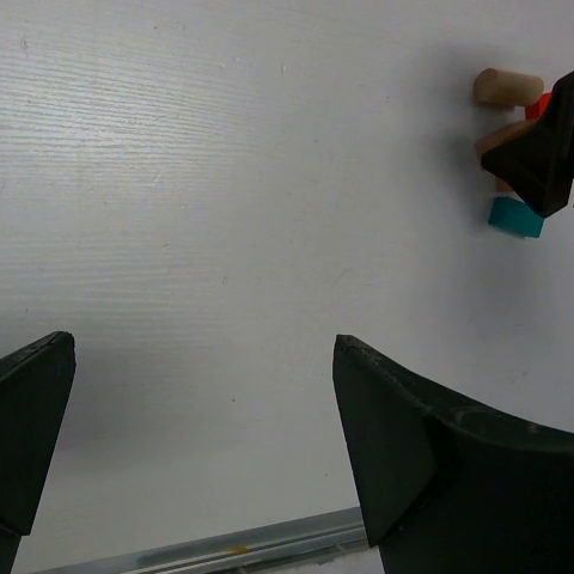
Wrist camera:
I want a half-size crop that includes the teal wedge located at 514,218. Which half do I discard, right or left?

left

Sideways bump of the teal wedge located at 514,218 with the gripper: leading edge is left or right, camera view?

right

